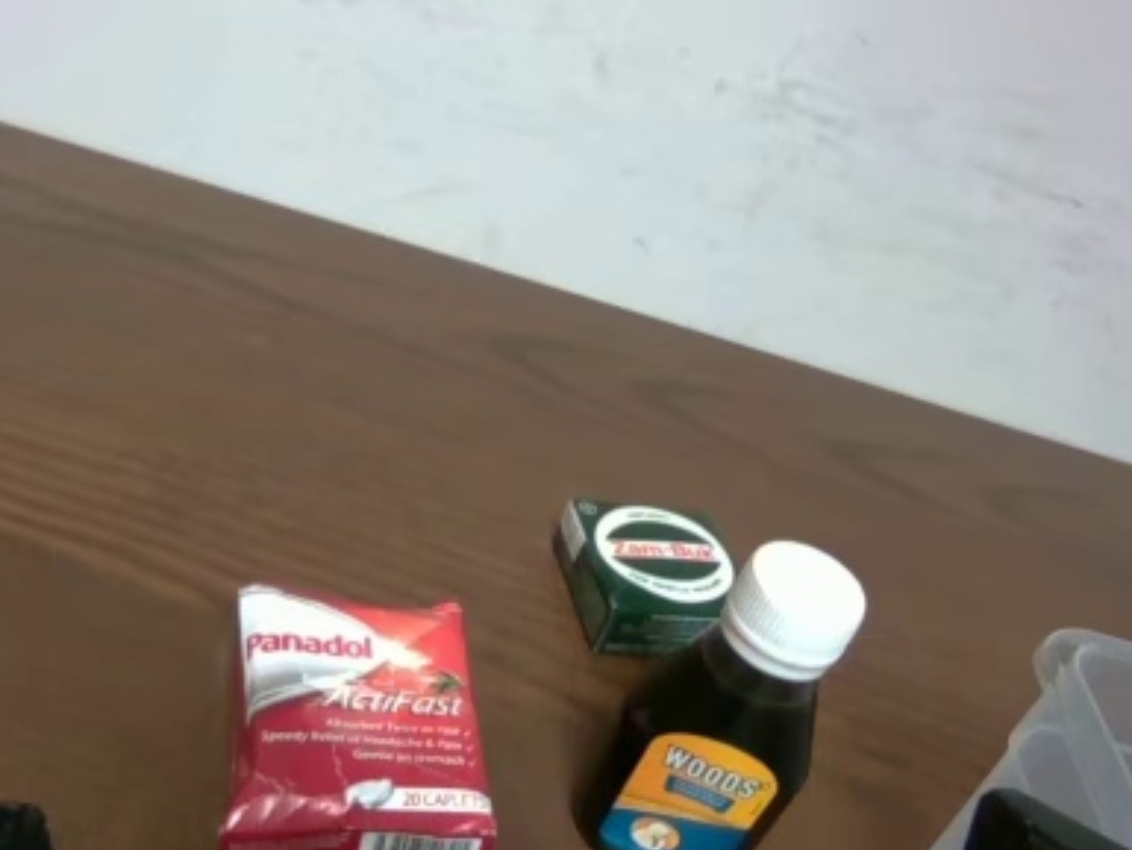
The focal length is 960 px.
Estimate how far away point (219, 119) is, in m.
0.60
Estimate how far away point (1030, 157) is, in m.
0.53
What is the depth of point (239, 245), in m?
0.56
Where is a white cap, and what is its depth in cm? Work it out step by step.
Location: (795, 598)
Endpoints: (758, 668), (826, 555)
Span in the image = sqrt((826 - 758)^2 + (668 - 555)^2) = 132 px
True span: about 3.3 cm
Depth = focal length * true span / span in the image = 960 * 3.3 / 132 = 24.0 cm
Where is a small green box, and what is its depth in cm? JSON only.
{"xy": [645, 563], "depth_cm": 35.9}
